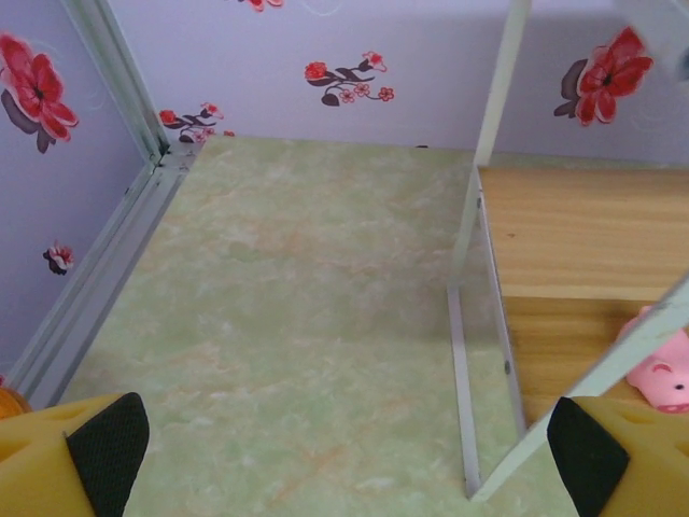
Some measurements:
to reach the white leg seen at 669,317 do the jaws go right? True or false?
true
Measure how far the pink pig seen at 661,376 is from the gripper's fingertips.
18.3 cm, roughly.
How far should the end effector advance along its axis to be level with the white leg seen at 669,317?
About 2.3 cm.
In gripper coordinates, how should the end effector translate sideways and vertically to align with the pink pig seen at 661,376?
You'd move 14.8 cm right and 7.3 cm down.
